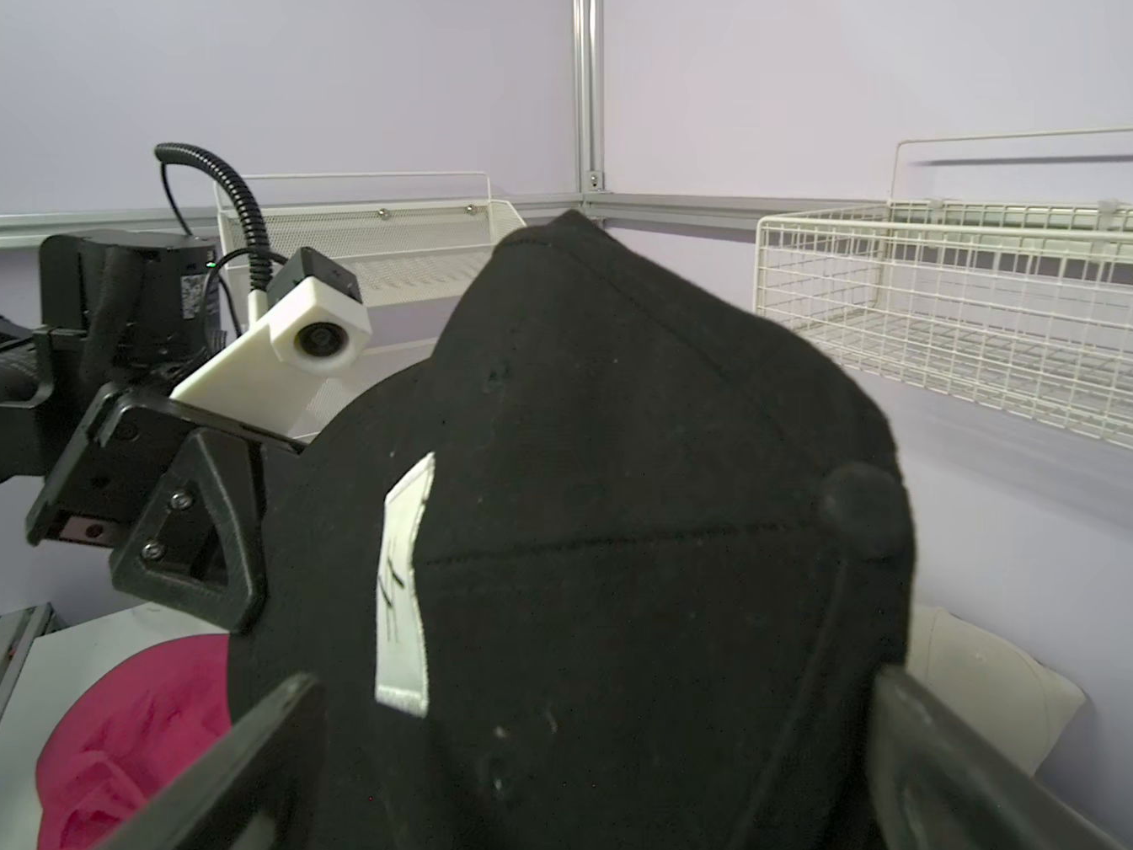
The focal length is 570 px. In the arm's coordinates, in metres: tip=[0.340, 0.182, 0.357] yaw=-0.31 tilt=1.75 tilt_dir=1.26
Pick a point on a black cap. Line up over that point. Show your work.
Black cap: pixel (662, 546)
Where the gripper would land: (592, 702)
Offset right in the image ≈ 0.011 m
Offset up in the image ≈ 0.007 m
Image right, in the arm's axes = (cos(yaw), sin(yaw)) = (cos(-0.31), sin(-0.31)) = (0.952, -0.305)
Image up, in the arm's axes = (-sin(yaw), cos(yaw)) = (0.305, 0.952)
Move = offset right × image right + offset up × image up = 0.011 × (0.952, -0.305) + 0.007 × (0.305, 0.952) = (0.013, 0.003) m
Target = tip + move = (0.340, 0.182) + (0.013, 0.003) = (0.353, 0.185) m
Length of the move = √(0.013² + 0.003²) = 0.013 m
Lined up before the move (within 0.02 m)? 0.013 < 0.02, so yes
